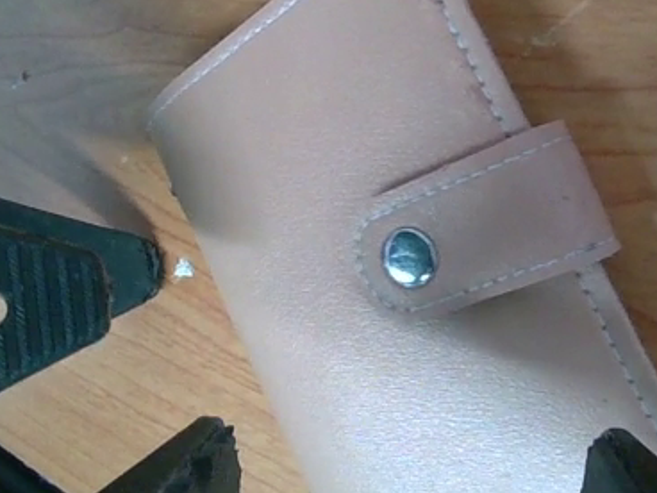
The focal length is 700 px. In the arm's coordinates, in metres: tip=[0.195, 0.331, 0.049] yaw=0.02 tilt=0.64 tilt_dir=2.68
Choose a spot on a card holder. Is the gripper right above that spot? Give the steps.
Card holder: pixel (406, 243)
Where the gripper would land: (496, 390)
Error right in the picture: about -0.015 m
Error up in the picture: about 0.024 m
Picture right, in the arm's axes = (cos(yaw), sin(yaw)) = (cos(0.02), sin(0.02)) = (1.000, 0.020)
Picture up, in the arm's axes = (-sin(yaw), cos(yaw)) = (-0.020, 1.000)
Move = error right * picture right + error up * picture up = -0.015 * (1.000, 0.020) + 0.024 * (-0.020, 1.000) = (-0.015, 0.024) m
Target = tip + move = (0.195, 0.331) + (-0.015, 0.024) = (0.180, 0.355) m
Length of the move = sqrt((-0.015)^2 + 0.024^2) = 0.028 m
Lined up (within 0.02 m)? 0.028 >= 0.02, so no
